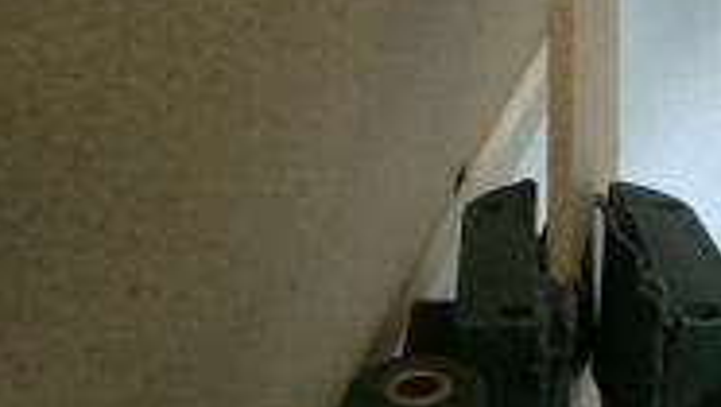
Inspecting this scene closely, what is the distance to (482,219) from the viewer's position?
98 millimetres

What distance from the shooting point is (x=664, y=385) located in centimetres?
7.2

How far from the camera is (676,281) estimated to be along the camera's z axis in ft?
0.253

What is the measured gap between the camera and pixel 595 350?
0.096 meters

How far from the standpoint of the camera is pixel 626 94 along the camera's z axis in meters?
0.210

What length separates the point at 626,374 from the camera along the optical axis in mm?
82

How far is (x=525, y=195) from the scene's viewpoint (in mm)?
105
